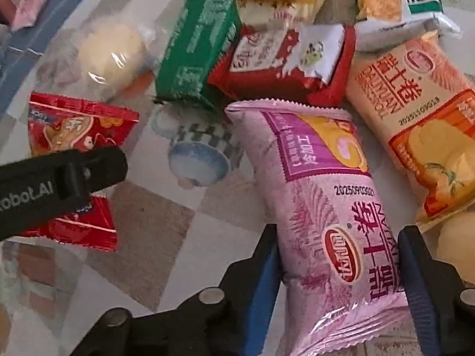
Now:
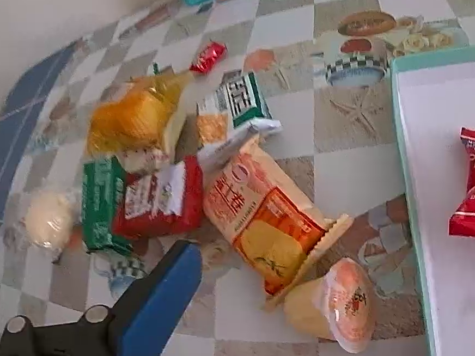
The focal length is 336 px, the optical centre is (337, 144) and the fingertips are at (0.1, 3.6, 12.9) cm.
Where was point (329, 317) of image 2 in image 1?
out of view
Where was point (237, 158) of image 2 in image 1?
[418, 43]
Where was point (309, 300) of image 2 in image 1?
out of view
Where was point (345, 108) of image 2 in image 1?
out of view
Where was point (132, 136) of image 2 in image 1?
out of view
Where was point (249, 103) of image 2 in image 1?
out of view
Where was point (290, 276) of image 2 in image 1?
[462, 199]
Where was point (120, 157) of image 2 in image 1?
[237, 4]
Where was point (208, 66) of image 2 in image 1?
out of view
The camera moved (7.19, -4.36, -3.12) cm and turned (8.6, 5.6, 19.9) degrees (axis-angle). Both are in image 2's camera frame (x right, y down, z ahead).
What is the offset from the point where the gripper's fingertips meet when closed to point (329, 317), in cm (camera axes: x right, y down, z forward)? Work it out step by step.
In image 1: out of view, so can't triangulate
Depth by eye ≈ 13.2 cm
Right of the camera ≈ -0.4 cm
Down from the camera ≈ 7.5 cm
Offset = (right, down, depth) - fingertips = (-0.4, 7.5, 13.2) - (0.1, 3.6, 12.9) = (-0.5, 3.9, 0.3) cm
Would closing now pinch that exact spot? no
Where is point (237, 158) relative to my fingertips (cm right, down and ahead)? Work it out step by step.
In image 1: (418, 43)
Lens distortion: small
Corrected for the turn = (418, 43) rotated by (-8.6, -5.6, -19.9) degrees = (354, 81)
Parallax in x = 354 - 237 = 117 px
Pixels from centre = 354 - 337 = 17 px
Depth = (focal length * move right - pixels from centre * move ahead) / parallax = (336 * 7.19 - 17 * (-3.12)) / 117 = (2415.84 - (-53.04)) / 117 = 2468.88 / 117 = 21.1 cm
Right of the camera ≈ -6.5 cm
Down from the camera ≈ 0.9 cm
Offset = (right, down, depth) - fingertips = (-6.5, 0.9, 21.1) - (0.1, 3.6, 12.9) = (-6.6, -2.7, 8.2) cm
Would closing now pinch that exact spot? no
